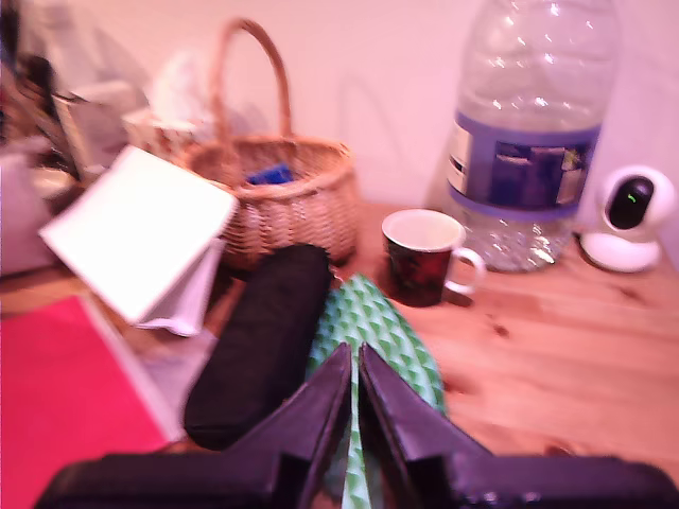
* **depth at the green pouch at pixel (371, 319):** 42.0 centimeters
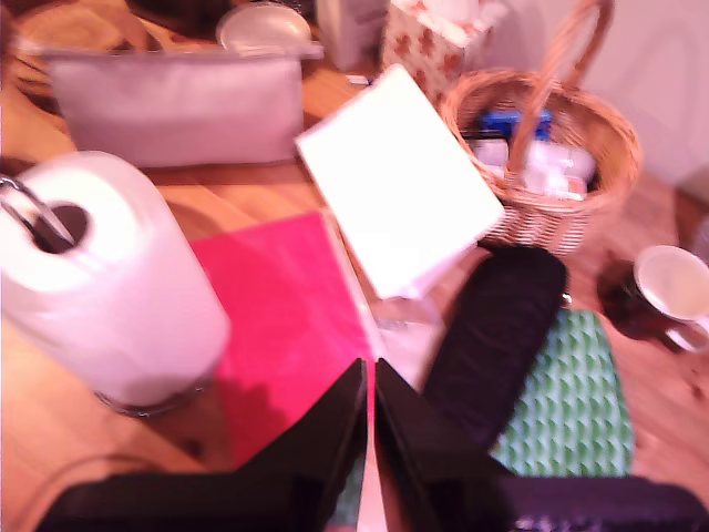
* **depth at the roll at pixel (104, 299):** 32.5 centimeters
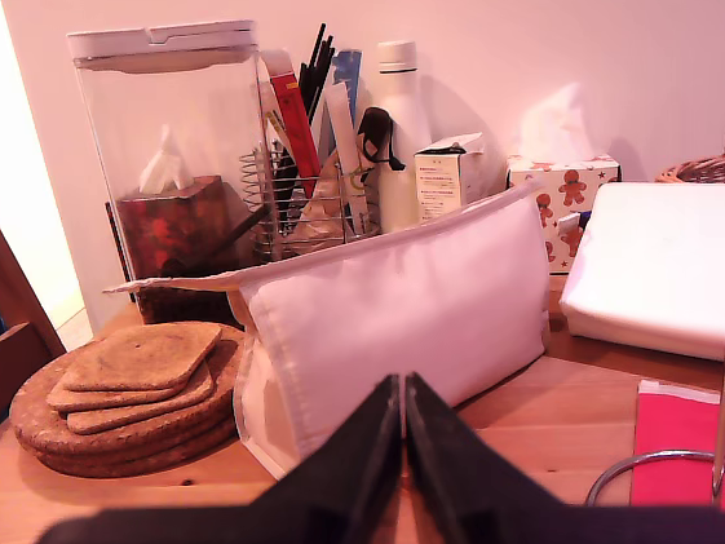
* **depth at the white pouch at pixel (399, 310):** 38.6 centimeters
